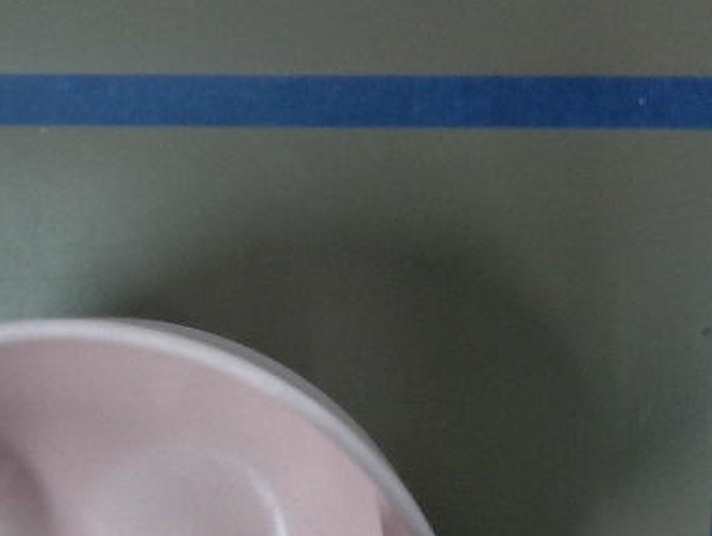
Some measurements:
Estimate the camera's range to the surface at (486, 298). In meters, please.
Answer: about 0.174 meters
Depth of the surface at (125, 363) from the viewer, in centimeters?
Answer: about 15.5 centimeters
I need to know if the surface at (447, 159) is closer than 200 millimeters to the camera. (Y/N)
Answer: Y
